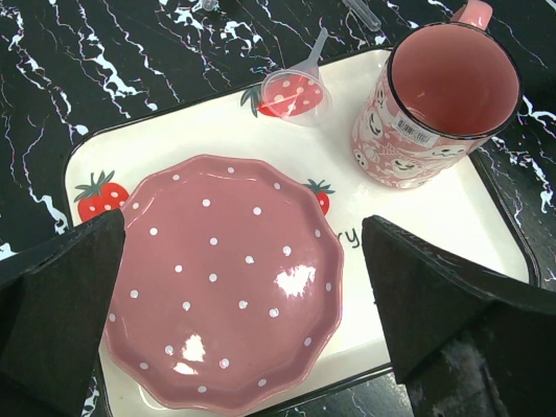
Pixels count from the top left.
Rotating the image by a half turn, which half holds the strawberry-print tray at (452, 212), left or right? left
Where should a robot be, left or right of the pink cup at (447, 93), to pull it away from the side edge of the picture it's nearest? left
Swinging the camera to the left, is the strawberry-print tray at (452, 212) lost from view earlier or later than the middle of the current shot? earlier
